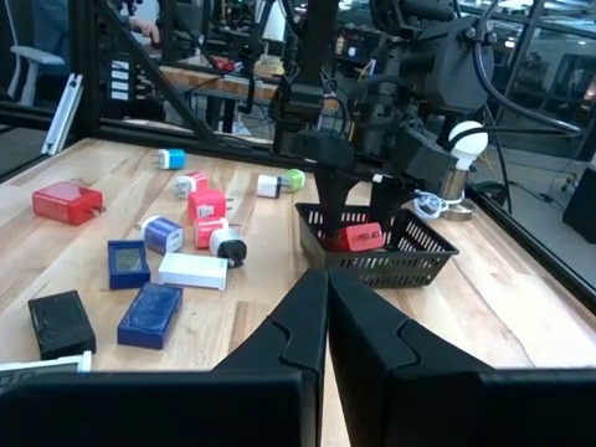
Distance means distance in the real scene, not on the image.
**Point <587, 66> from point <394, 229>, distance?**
466.6 cm.

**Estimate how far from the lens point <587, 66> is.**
396.0 cm.

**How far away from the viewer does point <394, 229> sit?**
52.0 cm.

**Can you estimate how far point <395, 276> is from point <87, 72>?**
59.4 cm.

